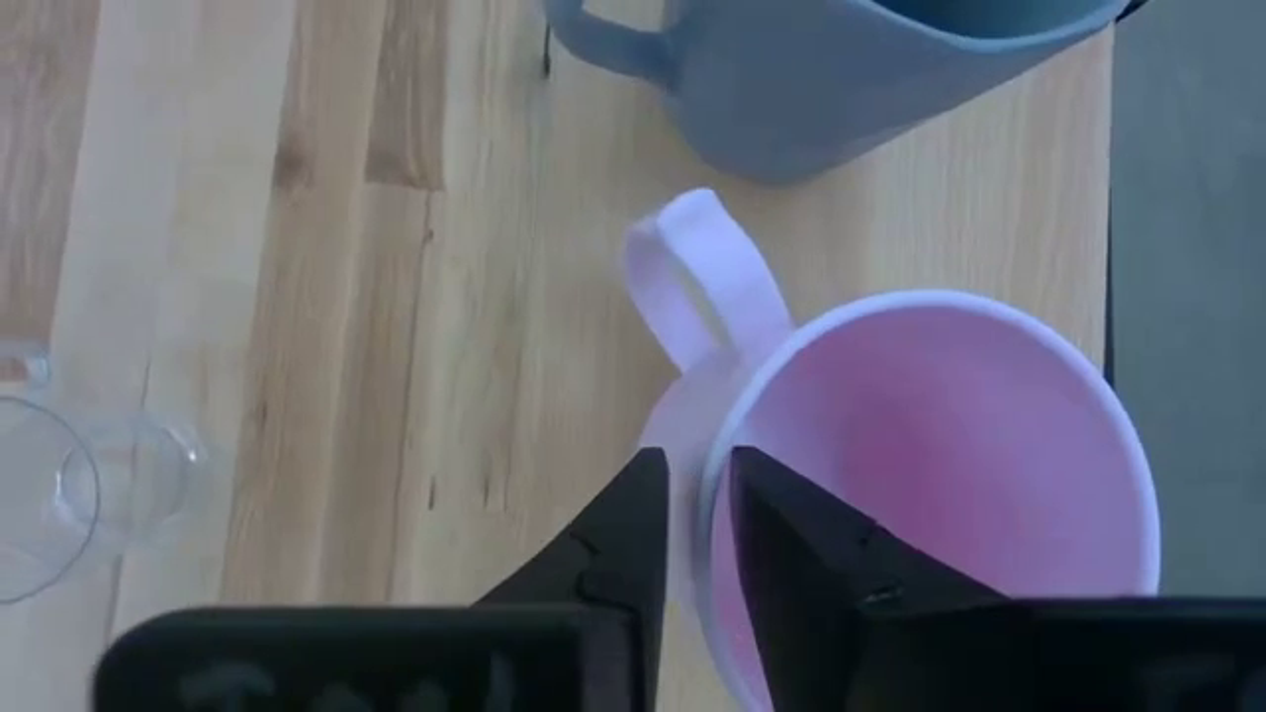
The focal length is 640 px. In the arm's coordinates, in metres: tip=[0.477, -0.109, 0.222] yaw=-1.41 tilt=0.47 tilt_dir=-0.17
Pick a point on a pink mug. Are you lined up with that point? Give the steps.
Pink mug: pixel (920, 398)
Going straight down, the gripper lands at: (585, 430)
Error right in the image ≈ 0.057 m
Error up in the image ≈ 0.013 m
Image right, in the arm's axes = (cos(yaw), sin(yaw)) = (cos(-1.41), sin(-1.41)) = (0.160, -0.987)
Image up, in the arm's axes = (-sin(yaw), cos(yaw)) = (0.987, 0.160)
Move = error right × image right + error up × image up = 0.057 × (0.160, -0.987) + 0.013 × (0.987, 0.160) = (0.022, -0.054) m
Target = tip + move = (0.477, -0.109) + (0.022, -0.054) = (0.499, -0.163) m
Length of the move = √(0.022² + (-0.054)²) = 0.058 m
Lined up (within 0.02 m)? 0.058 ≥ 0.02, so no
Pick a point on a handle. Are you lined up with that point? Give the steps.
Handle: pixel (687, 238)
Going straight down, the gripper lands at: (585, 430)
Error right in the image ≈ 0.001 m
Error up in the image ≈ 0.043 m
Image right, in the arm's axes = (cos(yaw), sin(yaw)) = (cos(-1.41), sin(-1.41)) = (0.160, -0.987)
Image up, in the arm's axes = (-sin(yaw), cos(yaw)) = (0.987, 0.160)
Move = error right × image right + error up × image up = 0.001 × (0.160, -0.987) + 0.043 × (0.987, 0.160) = (0.043, 0.006) m
Target = tip + move = (0.477, -0.109) + (0.043, 0.006) = (0.520, -0.103) m
Length of the move = √(0.043² + 0.006²) = 0.043 m
Lined up (within 0.02 m)? 0.043 ≥ 0.02, so no
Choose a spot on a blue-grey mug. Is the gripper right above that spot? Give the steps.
Blue-grey mug: pixel (891, 56)
Going straight down, the gripper lands at: (585, 430)
Error right in the image ≈ 0.036 m
Error up in the image ≈ 0.075 m
Image right, in the arm's axes = (cos(yaw), sin(yaw)) = (cos(-1.41), sin(-1.41)) = (0.160, -0.987)
Image up, in the arm's axes = (-sin(yaw), cos(yaw)) = (0.987, 0.160)
Move = error right × image right + error up × image up = 0.036 × (0.160, -0.987) + 0.075 × (0.987, 0.160) = (0.080, -0.024) m
Target = tip + move = (0.477, -0.109) + (0.080, -0.024) = (0.557, -0.133) m
Length of the move = √(0.080² + (-0.024)²) = 0.084 m
Lined up (within 0.02 m)? 0.084 ≥ 0.02, so no
